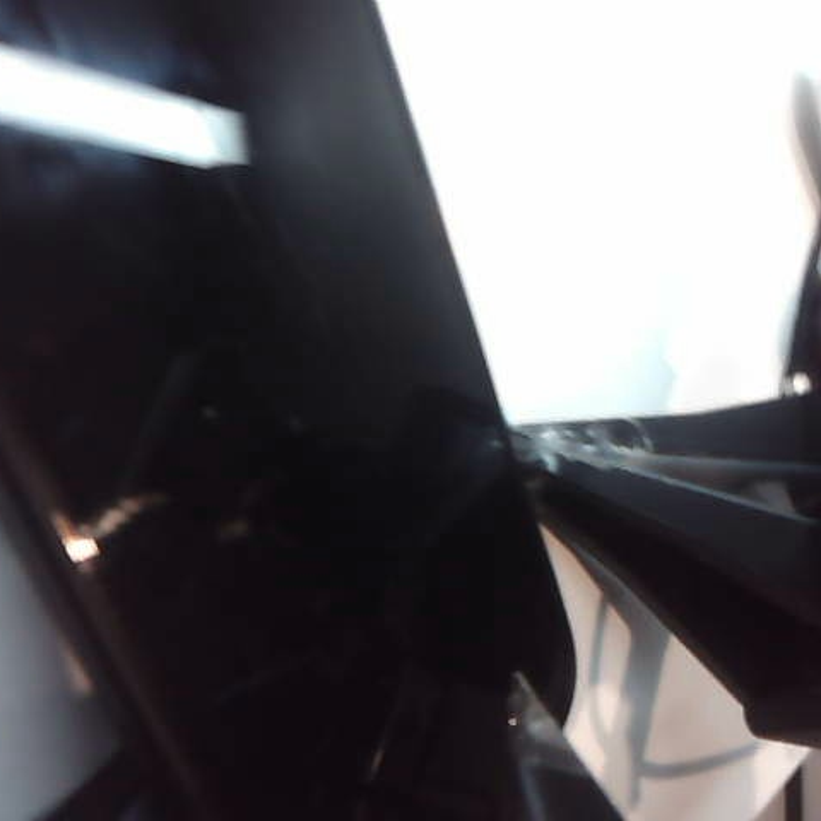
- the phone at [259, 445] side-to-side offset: Left: 0.014 metres
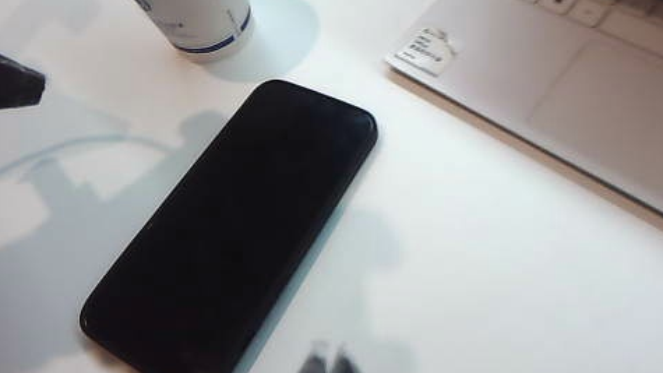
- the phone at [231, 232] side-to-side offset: Left: 0.070 metres
